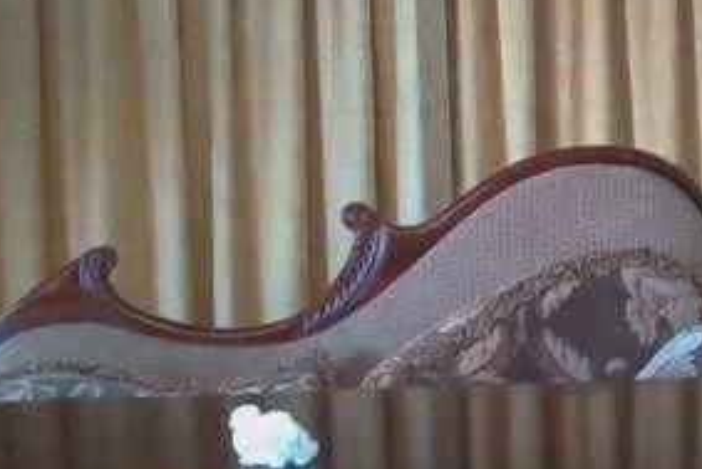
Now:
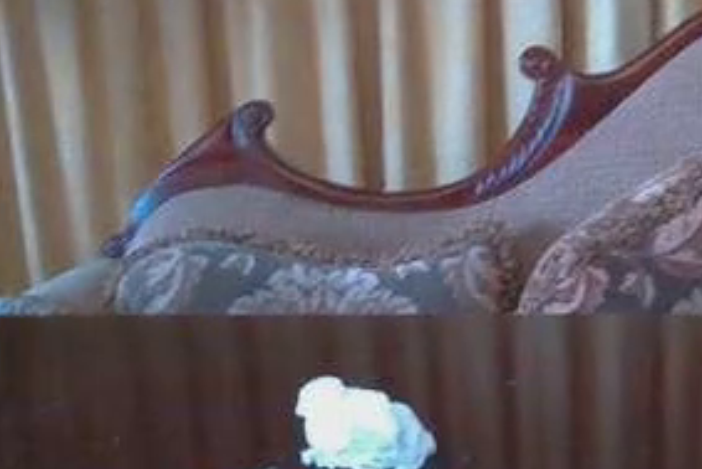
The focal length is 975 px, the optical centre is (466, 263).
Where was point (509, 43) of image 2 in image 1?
[330, 201]
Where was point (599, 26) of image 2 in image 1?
[407, 186]
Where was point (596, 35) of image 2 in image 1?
[405, 194]
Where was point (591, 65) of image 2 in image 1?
[402, 219]
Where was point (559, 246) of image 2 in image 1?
[378, 371]
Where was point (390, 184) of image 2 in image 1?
[220, 324]
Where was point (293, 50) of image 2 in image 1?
[130, 204]
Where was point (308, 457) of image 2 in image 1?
[235, 460]
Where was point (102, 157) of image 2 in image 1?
out of view
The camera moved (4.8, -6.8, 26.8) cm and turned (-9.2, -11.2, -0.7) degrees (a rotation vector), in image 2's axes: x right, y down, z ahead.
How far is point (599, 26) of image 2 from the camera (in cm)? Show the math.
In image 1: (407, 186)
Lens distortion: small
With the camera's turn undone = (407, 186) rotated by (9.2, 11.2, 0.7) degrees = (602, 24)
Disparity in x = 602 - 599 = 3 px, too small to triangulate
Depth ≈ 225.1 cm
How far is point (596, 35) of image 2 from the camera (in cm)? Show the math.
In image 1: (405, 194)
Lens distortion: small
With the camera's turn undone = (405, 194) rotated by (9.2, 11.2, 0.7) degrees = (600, 32)
Disparity in x = 600 - 596 = 4 px, too small to triangulate
Depth ≈ 226.0 cm
